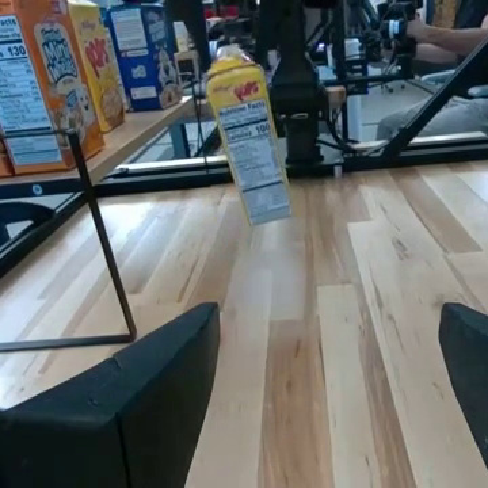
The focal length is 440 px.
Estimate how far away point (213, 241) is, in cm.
54.9
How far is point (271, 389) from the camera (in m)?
0.31
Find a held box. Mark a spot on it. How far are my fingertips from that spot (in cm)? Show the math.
Where the fingertips would meet: at (336, 325), depth ≈ 11.0 cm
Held box: at (246, 136), depth ≈ 32.5 cm
Forward = object depth − fingertip depth = 32.5 − 11.0 = 21.5 cm
Right of the fingertips ≈ -4.7 cm
Down from the fingertips ≈ -10.2 cm
Distance = √(forward² + right² + down²) = √(21.5² + (-4.7)² + (-10.2)²) = 24.3 cm
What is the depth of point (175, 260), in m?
0.51
